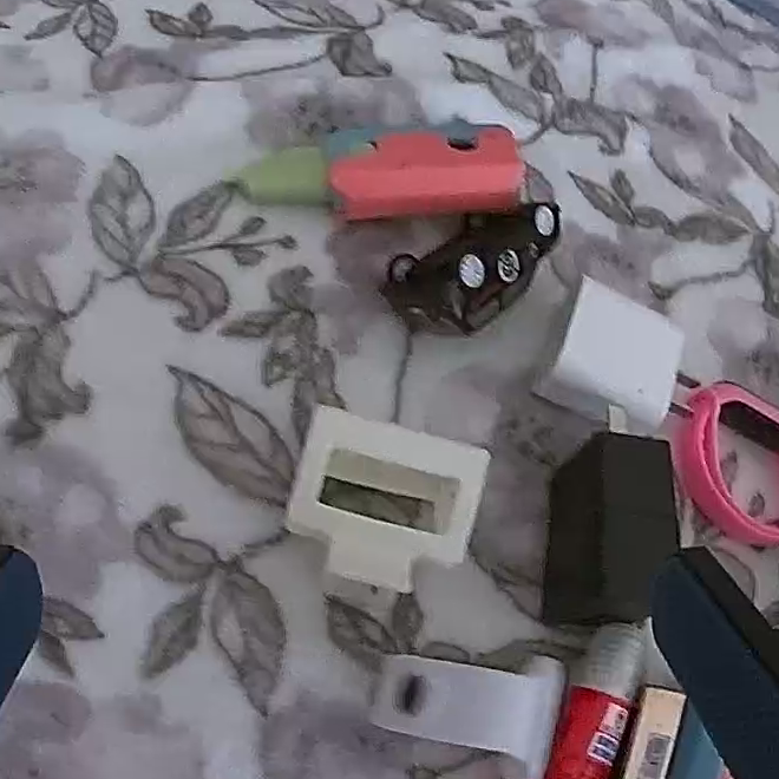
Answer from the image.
<question>what depth is the white holder @ (387, 495) at
(Unit: metres) Answer in JSON.</question>
<answer>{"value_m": 0.218}</answer>
<question>For my lab report, what is the width of the white holder @ (387, 495) in metres? Answer in JSON.</question>
<answer>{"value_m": 0.050}</answer>
<question>distance from camera to the black toy car in metres? Answer in JSON.</question>
<answer>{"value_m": 0.215}</answer>
<question>So how far is the black toy car @ (465, 282) from the white holder @ (387, 495) in metres? Answer in JSON.</question>
<answer>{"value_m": 0.069}</answer>
